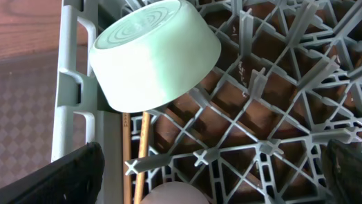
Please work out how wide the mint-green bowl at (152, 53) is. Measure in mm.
101 mm
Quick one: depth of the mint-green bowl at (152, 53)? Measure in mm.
162 mm
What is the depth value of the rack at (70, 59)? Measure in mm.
193 mm
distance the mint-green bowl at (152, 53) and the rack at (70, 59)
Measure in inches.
3.4 in
